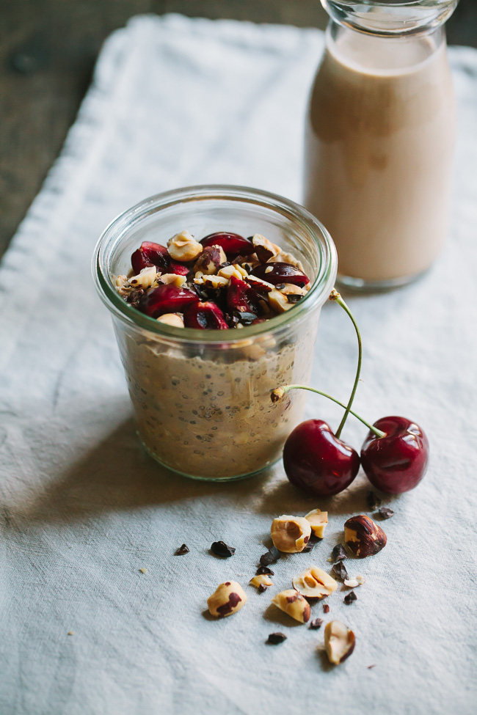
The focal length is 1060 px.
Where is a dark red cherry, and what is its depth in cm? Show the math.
Position in the image: (395, 455)
Edge pixels: (388, 493), (403, 417)
Size in the image = √((403 − 388)² + (493 − 417)²) = 77 px
True size ≈ 2.7 cm
Distance = focal length × true size / size in the image = 1060 × 2.7 / 77 = 37.2 cm
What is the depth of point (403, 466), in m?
0.361
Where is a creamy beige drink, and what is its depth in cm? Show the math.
Position in the image: (381, 152)
Edge pixels: (381, 37), (381, 281)
Size in the image = 281 − 37 = 244 px
True size ≈ 9.6 cm
Distance = focal length × true size / size in the image = 1060 × 9.6 / 244 = 41.7 cm
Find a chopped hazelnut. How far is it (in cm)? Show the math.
Position in the image: (314, 583)
Edge pixels: (293, 580), (337, 586)
Size in the image = √((337 − 293)² + (586 − 580)²) = 44 px
True size ≈ 1.4 cm
Distance = focal length × true size / size in the image = 1060 × 1.4 / 44 = 33.7 cm
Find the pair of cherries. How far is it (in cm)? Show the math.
Position in the image: (342, 460)
Edge pixels: (290, 434), (427, 463)
Size in the image = √((427 − 290)² + (463 − 434)²) = 140 px
True size ≈ 4.8 cm
Distance = focal length × true size / size in the image = 1060 × 4.8 / 140 = 36.3 cm
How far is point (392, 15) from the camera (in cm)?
37.6
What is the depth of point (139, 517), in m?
0.367
